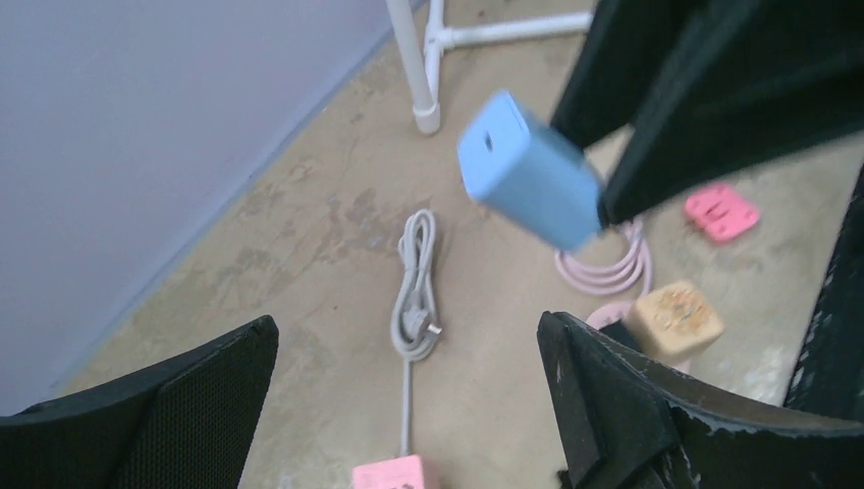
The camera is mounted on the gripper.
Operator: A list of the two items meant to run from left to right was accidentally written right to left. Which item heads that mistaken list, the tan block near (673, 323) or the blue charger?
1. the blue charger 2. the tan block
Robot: 2.
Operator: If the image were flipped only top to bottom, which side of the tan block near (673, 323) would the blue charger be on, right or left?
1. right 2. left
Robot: 2.
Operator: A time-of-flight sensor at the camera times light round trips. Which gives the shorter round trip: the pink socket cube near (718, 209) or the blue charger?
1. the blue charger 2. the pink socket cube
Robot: 1.
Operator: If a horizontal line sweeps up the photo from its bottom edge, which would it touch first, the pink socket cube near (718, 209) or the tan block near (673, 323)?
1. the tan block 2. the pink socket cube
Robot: 1.
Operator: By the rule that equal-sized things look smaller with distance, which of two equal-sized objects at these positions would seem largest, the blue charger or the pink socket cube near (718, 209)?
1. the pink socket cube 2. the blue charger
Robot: 2.
